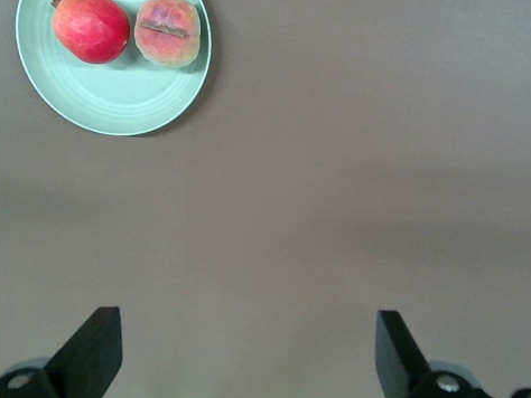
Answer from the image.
The gripper-frame vertical offset from the gripper line to the fruit near [91, 25] comes out to 16.9 cm up.
The gripper-frame vertical offset from the gripper line to the pale green round plate near [123, 97] comes out to 9.5 cm up.
The left-right offset of the fruit near [91, 25] with respect to the end effector is 18.8 cm to the left.
Relative to the end effector, the pale green round plate near [123, 97] falls on the left.
